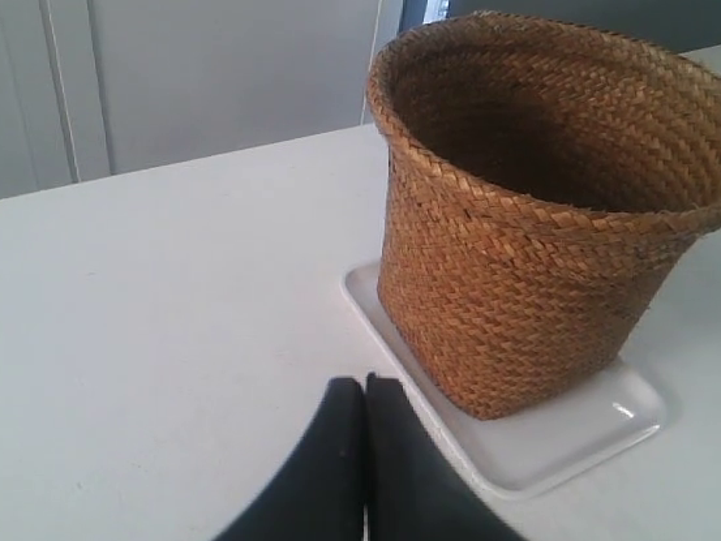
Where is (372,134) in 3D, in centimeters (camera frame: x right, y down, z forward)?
(1.6, -18.3, 86.1)

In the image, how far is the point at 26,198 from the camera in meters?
0.660

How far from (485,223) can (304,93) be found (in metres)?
0.957

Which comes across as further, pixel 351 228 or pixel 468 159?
pixel 351 228

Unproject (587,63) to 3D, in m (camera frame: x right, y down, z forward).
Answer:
(0.183, -0.167, 0.519)

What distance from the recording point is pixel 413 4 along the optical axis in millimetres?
1271

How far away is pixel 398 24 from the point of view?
1263mm

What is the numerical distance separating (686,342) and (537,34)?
1.052 ft

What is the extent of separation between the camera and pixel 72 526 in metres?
0.408

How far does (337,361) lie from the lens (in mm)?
539

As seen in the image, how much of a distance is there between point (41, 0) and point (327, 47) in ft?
1.627

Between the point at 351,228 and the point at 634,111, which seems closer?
the point at 634,111

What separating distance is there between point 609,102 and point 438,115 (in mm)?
139

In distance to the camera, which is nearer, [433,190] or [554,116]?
[433,190]

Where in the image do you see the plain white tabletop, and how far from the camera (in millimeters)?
(136, 360), 515 millimeters

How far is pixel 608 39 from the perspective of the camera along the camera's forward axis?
0.507m

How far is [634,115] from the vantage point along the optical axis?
0.514 metres

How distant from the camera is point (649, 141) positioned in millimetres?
508
